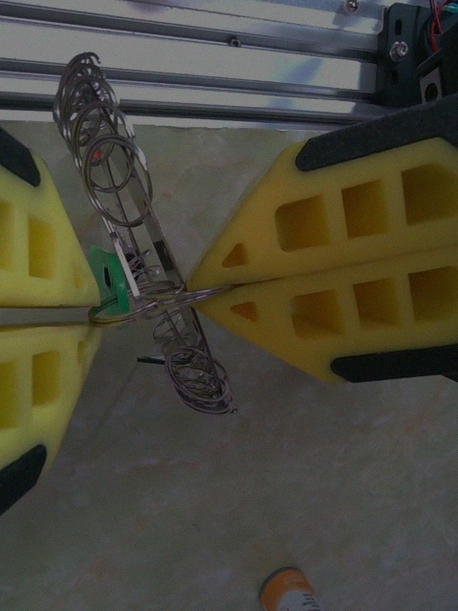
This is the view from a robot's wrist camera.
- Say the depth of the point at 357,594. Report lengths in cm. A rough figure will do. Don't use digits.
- Forty-two centimetres
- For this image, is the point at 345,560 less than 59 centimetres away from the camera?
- Yes
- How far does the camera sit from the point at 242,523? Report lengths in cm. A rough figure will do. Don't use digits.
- Thirty-five centimetres
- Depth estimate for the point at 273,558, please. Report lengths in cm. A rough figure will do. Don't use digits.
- Thirty-seven centimetres
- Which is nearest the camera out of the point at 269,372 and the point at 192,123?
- The point at 192,123
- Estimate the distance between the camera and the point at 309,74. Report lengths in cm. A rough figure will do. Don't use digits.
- Twenty-eight centimetres
